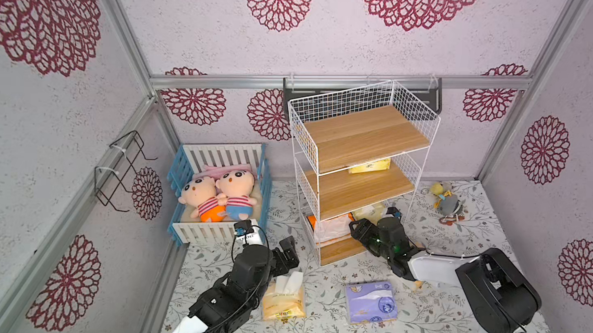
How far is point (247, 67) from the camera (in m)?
0.93
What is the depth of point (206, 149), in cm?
106.5
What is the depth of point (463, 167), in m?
1.26
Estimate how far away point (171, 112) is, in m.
1.04
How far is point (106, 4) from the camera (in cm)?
76.2
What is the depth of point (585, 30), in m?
0.79
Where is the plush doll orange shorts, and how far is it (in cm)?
(201, 194), 102.0 cm
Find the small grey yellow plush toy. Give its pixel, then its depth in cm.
(448, 204), 108.6 cm
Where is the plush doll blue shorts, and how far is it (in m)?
(237, 187), 1.009 m
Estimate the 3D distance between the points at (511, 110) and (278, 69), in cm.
79.3
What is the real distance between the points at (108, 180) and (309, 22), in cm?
67.0
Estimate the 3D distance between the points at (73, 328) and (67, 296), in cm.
8.0
